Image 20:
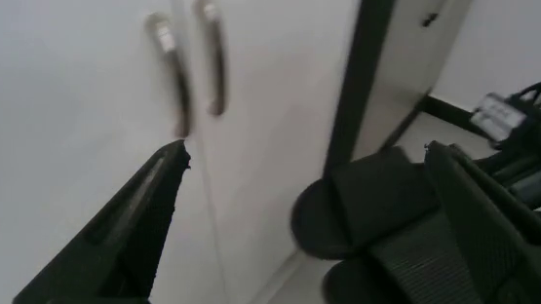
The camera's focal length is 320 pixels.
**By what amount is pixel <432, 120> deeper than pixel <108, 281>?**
Along the optical axis, pixel <432, 120> is offset behind pixel <108, 281> by 1.078 metres.

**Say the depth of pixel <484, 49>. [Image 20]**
The camera depth at pixel <484, 49> is 0.934 metres.

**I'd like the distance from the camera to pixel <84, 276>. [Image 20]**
Looking through the camera, pixel <84, 276> is about 0.069 metres away.

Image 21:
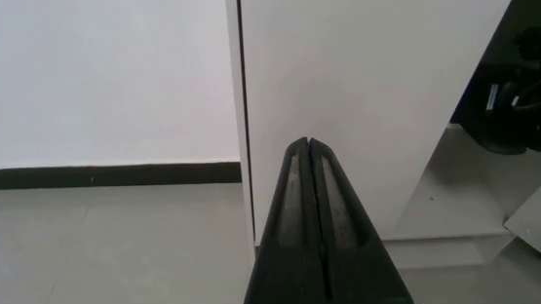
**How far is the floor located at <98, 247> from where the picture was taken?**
The floor located at <98, 247> sits 0.572 metres from the camera.

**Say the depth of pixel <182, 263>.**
The range from the camera to pixel <182, 263> is 0.552 metres.

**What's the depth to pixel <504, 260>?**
Along the camera's viewing axis, pixel <504, 260> is 0.569 metres out.

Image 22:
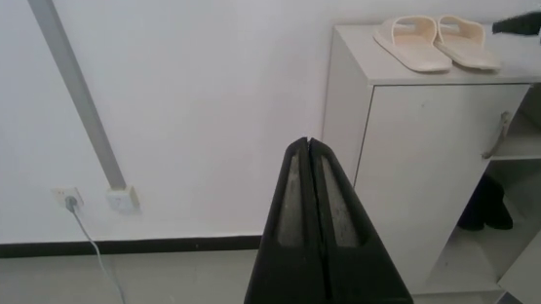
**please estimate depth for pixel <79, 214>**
Measured from the camera, pixel <79, 214> is 0.808 metres away.

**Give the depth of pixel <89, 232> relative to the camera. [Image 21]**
In camera coordinates, pixel <89, 232> has a depth of 0.589 metres.

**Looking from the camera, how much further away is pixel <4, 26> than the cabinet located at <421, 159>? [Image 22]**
From the camera, pixel <4, 26> is more distant than the cabinet located at <421, 159> by 0.090 metres.

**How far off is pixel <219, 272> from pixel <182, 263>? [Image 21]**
The straight-line distance between pixel <182, 263> and pixel <219, 272> is 0.068 metres.

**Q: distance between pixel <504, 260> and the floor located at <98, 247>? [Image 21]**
From pixel <504, 260> to the floor located at <98, 247> it is 0.757 metres.

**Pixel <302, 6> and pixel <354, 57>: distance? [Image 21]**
Going straight from pixel <302, 6> to pixel <354, 57> covers 0.061 metres.

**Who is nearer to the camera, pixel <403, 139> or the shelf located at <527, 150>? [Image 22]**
In the comparison between pixel <403, 139> and the shelf located at <527, 150>, the closer to the camera is pixel <403, 139>.

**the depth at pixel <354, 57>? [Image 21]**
The depth of pixel <354, 57> is 0.259 metres.

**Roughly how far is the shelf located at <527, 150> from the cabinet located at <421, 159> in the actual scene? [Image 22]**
The direct distance between the shelf located at <527, 150> and the cabinet located at <421, 159> works out to 0.289 metres.

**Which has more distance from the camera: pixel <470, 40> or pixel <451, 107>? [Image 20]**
Comparing pixel <470, 40> and pixel <451, 107>, the more distant object is pixel <451, 107>.

